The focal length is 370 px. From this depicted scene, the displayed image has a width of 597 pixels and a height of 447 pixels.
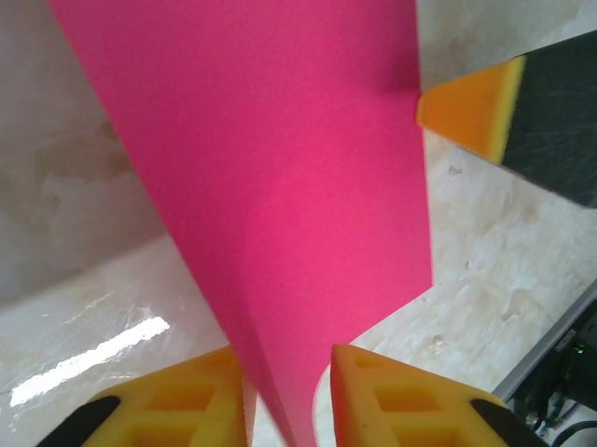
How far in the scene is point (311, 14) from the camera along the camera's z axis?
137mm

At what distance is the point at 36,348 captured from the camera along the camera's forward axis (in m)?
0.11

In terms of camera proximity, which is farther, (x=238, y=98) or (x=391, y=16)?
(x=391, y=16)

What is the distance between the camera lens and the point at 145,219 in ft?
0.39

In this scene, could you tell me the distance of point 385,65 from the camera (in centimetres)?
16.5

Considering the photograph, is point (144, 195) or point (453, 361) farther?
point (453, 361)

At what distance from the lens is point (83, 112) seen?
103 mm

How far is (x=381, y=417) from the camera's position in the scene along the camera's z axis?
5.8 centimetres

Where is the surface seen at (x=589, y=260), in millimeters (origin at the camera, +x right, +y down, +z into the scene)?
(327, 37, 400)

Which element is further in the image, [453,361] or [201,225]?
[453,361]

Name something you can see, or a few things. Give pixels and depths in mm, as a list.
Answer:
- sheet (281, 158): 143 mm

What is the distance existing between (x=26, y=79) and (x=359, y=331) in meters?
0.17

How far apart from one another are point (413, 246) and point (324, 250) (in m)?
0.07

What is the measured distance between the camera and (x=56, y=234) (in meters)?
0.11

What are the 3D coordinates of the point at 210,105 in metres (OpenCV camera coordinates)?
(-0.028, -0.041, 0.123)

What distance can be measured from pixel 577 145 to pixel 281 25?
0.341 feet

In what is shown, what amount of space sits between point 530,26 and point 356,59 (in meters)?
0.15

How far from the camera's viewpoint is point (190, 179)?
125 mm
